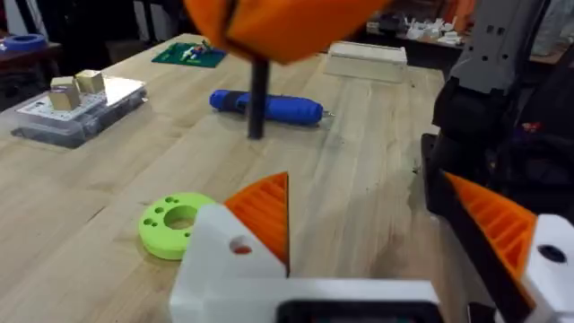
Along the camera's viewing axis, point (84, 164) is 469 mm out.
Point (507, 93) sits 393 mm from the camera.
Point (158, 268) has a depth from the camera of 332 mm.
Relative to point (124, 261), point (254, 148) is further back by 198 mm.
